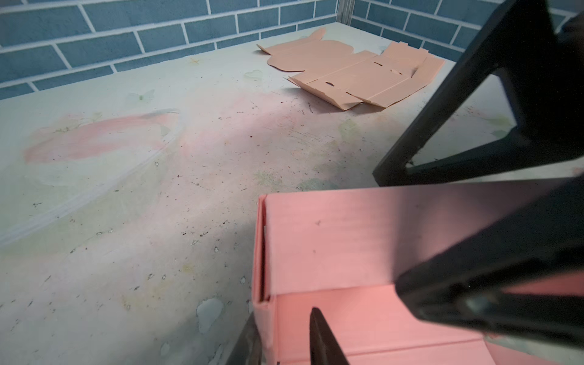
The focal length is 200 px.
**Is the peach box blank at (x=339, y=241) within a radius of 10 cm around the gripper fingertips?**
Yes.

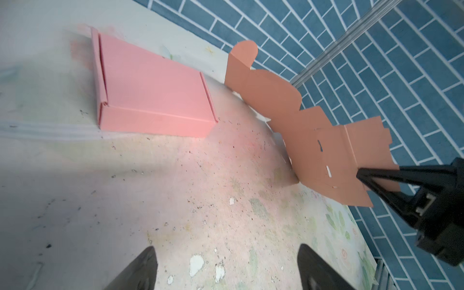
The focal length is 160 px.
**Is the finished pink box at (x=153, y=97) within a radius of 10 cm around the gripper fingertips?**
No.

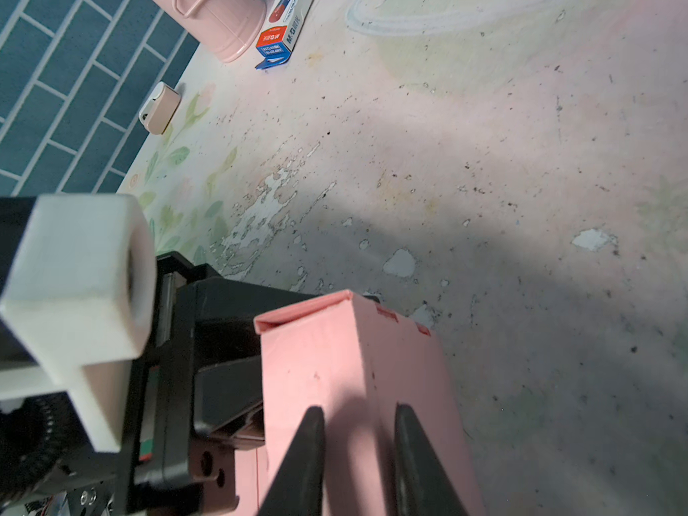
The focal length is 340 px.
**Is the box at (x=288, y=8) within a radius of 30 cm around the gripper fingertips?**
No.

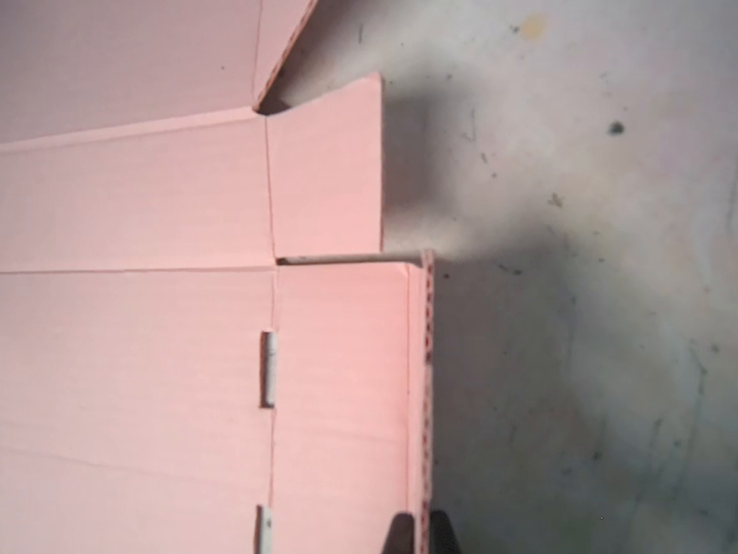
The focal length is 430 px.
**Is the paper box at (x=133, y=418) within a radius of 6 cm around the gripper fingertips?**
No.

